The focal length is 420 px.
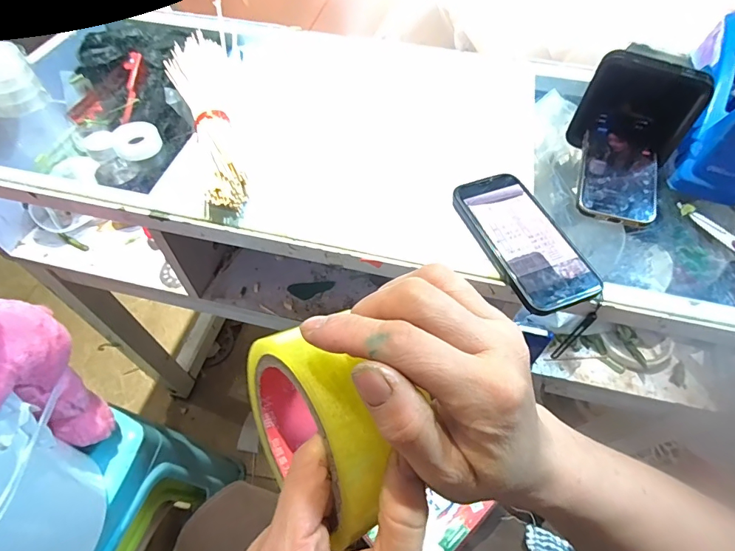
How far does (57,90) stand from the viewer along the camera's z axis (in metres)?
0.625

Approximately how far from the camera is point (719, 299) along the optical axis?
1.243 feet

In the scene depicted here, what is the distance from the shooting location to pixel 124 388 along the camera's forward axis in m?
1.075

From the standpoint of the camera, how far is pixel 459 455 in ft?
0.504

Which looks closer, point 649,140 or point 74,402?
point 649,140

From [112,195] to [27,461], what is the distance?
0.971 ft

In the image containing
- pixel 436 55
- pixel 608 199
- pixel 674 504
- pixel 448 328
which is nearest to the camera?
pixel 448 328

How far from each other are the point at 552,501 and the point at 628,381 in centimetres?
38.4

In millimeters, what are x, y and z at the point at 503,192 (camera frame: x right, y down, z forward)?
(140, -86, 430)

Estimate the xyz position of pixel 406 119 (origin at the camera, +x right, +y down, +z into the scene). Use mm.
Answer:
(52, -210, 559)

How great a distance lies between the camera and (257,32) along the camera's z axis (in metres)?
0.644

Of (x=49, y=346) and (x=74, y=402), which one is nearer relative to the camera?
(x=49, y=346)

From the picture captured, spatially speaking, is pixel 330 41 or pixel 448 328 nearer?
pixel 448 328

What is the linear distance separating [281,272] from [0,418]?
13.19 inches

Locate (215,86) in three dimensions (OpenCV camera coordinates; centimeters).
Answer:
(-19.9, -24.6, 54.0)

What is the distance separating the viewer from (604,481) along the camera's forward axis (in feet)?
0.682

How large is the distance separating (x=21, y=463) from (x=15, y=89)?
433 millimetres

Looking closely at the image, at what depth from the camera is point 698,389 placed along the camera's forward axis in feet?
1.653

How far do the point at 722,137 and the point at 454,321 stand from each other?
42.8 centimetres

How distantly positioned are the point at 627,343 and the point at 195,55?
0.687 m

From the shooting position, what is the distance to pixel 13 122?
551 mm

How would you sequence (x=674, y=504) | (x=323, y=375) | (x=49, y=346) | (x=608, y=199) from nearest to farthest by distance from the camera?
(x=323, y=375) < (x=674, y=504) < (x=608, y=199) < (x=49, y=346)

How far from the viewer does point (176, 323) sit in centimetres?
119.5
